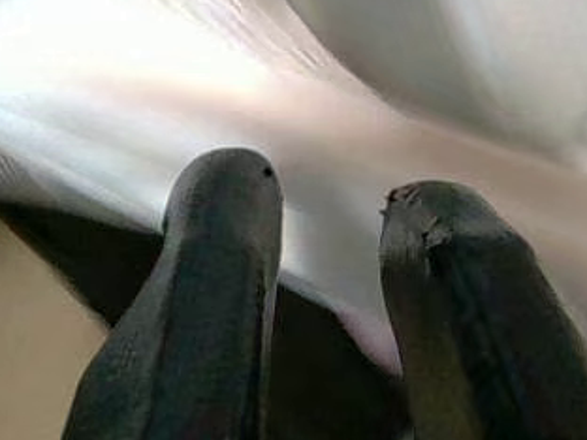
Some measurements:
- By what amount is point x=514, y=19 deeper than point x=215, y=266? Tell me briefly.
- Behind point x=215, y=266, at a greater camera distance, sits point x=514, y=19, by 20.0 centimeters.
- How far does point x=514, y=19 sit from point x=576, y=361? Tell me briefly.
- The distance separating point x=576, y=361 and point x=514, y=19 is roughly 23.0 centimeters.
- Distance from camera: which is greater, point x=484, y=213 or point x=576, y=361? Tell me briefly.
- Of the pair point x=484, y=213 and point x=576, y=361, the one farther out is point x=484, y=213.
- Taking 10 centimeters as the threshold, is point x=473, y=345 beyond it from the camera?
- Nope
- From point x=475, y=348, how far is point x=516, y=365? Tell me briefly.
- The vector from point x=475, y=348 to point x=516, y=365 has a length of 0.4 centimeters.
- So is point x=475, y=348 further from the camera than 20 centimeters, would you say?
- Nope
